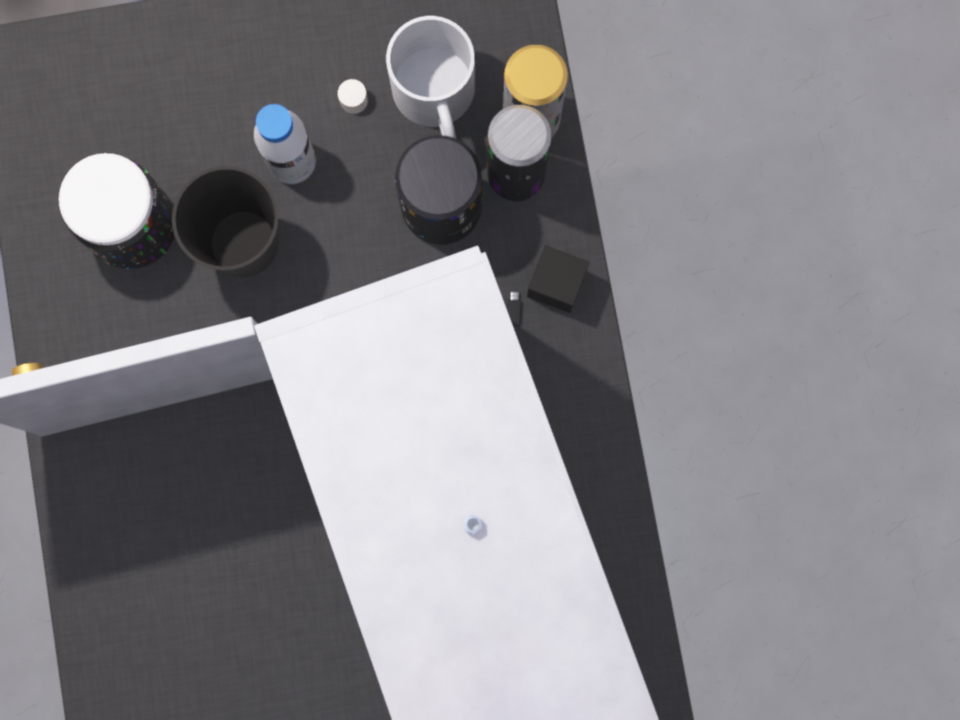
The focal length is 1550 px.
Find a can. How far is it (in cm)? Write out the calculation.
Pixel: (439, 189)
Opposite edges: (397, 190), (481, 190)
Span in pixels = 481 - 397 = 84 px
Actual span ~ 7.1 cm
Depth = focal length * actual span / span in pixels = 1550 * 7.1 / 84 = 131.0 cm
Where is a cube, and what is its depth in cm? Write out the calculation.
Pixel: (557, 279)
Opposite edges: (547, 304), (567, 253)
Span in pixels = sqrt((567 - 547)**2 + (304 - 253)**2) = 55 px
Actual span ~ 4.9 cm
Depth = focal length * actual span / span in pixels = 1550 * 4.9 / 55 = 138.1 cm
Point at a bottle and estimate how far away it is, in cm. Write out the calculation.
Pixel: (284, 144)
Opposite edges: (262, 154), (306, 132)
Span in pixels = sqrt((306 - 262)**2 + (154 - 132)**2) = 49 px
Actual span ~ 4.3 cm
Depth = focal length * actual span / span in pixels = 1550 * 4.3 / 49 = 136.0 cm
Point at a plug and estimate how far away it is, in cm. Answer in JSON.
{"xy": [514, 308], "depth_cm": 141.0}
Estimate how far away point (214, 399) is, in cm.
140.5
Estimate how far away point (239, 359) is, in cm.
126.1
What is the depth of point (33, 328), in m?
1.41
